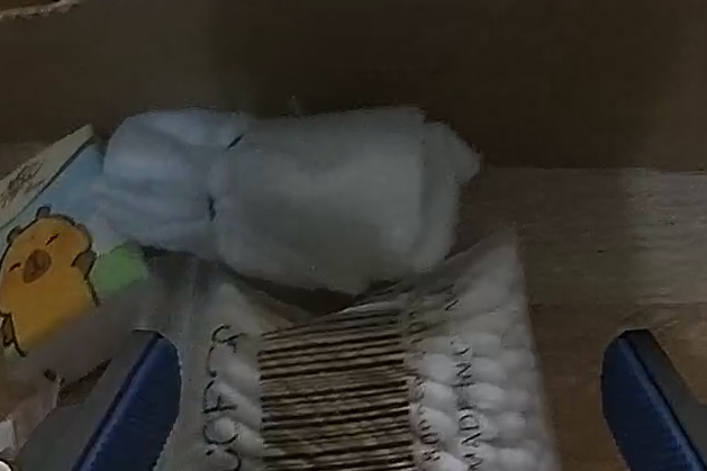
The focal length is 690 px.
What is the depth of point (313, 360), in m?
0.120
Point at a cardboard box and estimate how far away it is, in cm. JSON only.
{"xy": [356, 80], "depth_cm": 15.4}
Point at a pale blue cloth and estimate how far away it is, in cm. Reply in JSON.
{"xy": [311, 204], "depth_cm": 13.5}
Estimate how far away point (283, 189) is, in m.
0.139
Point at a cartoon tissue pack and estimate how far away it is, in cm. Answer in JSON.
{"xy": [53, 271], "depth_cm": 15.7}
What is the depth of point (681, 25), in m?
0.119
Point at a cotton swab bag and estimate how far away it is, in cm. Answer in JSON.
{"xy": [401, 428], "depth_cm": 10.9}
